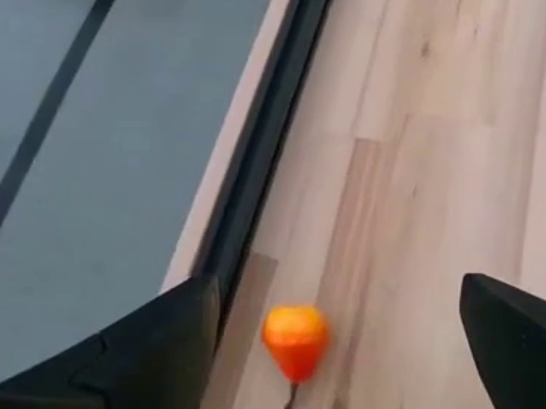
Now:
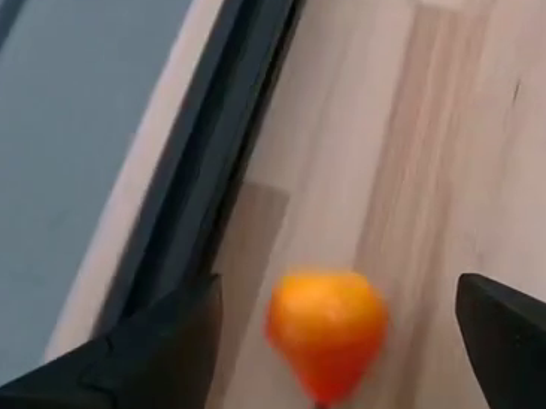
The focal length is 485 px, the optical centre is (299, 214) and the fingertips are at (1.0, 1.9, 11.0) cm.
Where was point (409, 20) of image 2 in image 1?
[351, 148]
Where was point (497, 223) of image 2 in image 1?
[400, 277]
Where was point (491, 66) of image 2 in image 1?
[399, 177]
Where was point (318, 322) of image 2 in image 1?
[293, 335]
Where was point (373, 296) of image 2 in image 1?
[323, 320]
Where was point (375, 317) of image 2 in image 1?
[326, 333]
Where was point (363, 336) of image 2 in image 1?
[318, 343]
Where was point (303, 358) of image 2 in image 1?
[284, 356]
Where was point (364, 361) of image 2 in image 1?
[319, 358]
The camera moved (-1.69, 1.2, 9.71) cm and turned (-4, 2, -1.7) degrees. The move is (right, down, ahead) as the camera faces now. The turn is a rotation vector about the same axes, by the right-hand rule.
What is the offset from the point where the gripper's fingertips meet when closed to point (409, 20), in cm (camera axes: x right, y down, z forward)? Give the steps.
Match in image 1: (351, 148)
Lens distortion: small
Without the rotation = (351, 148) rotated by (4, -2, 1.7) degrees = (337, 115)
Shift in y = 115 - 20 = 95 px
Pixels from centre = 115 - 214 = -99 px
Depth = (focal length * move down - pixels from centre * move ahead) / shift = (485 * 1.2 - (-99) * 9.71) / 95 = (582 - (-961.29)) / 95 = 1543.29 / 95 = 16.2 cm
Right of the camera = (x - centre x) * depth / focal length = (409 - 299) * 16.2 / 485 = 3.7 cm
Down from the camera = (y - centre y) * depth / focal length = (20 - 214) * 16.2 / 485 = -6.5 cm
From the fingertips = (right, down, depth) - fingertips = (3.7, -6.5, 16.2) - (1.0, 1.9, 11.0) = (2.7, -8.4, 5.2) cm
If I closed now, would that point be between the fingertips? no
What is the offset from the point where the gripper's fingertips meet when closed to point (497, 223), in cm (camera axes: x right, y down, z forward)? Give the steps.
Match in image 1: (400, 277)
Lens distortion: small
Without the rotation = (400, 277) rotated by (4, -2, 1.7) degrees = (380, 245)
Shift in x = 380 - 497 = -117 px
Pixels from centre = 380 - 299 = 81 px
Depth = (focal length * move right - pixels from centre * move ahead) / shift = (485 * (-1.69) - 81 * 9.71) / (-117) = (-819.65 - 786.51) / (-117) = -1606.16 / (-117) = 13.7 cm
Right of the camera = (x - centre x) * depth / focal length = (497 - 299) * 13.7 / 485 = 5.6 cm
Down from the camera = (y - centre y) * depth / focal length = (223 - 214) * 13.7 / 485 = 0.3 cm
From the fingertips = (right, down, depth) - fingertips = (5.6, 0.3, 13.7) - (1.0, 1.9, 11.0) = (4.6, -1.6, 2.7) cm
If I closed now, would that point be between the fingertips? no
